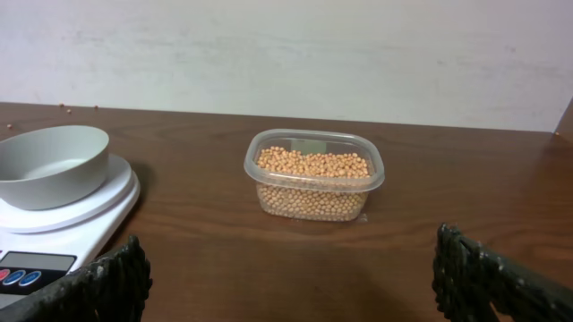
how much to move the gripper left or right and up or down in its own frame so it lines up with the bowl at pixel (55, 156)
Shift 28.2 cm left and 7.2 cm down.
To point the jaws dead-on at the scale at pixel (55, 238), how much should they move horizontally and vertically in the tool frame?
Shift 22.6 cm left and 11.7 cm down.
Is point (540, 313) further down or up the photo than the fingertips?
Point (540, 313) is further down in the photo.
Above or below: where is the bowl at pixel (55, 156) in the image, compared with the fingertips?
The bowl at pixel (55, 156) appears above the fingertips in the image.
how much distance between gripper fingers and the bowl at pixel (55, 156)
Close to 38.2 cm.
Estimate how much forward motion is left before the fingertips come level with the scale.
Approx. 15.2 cm.
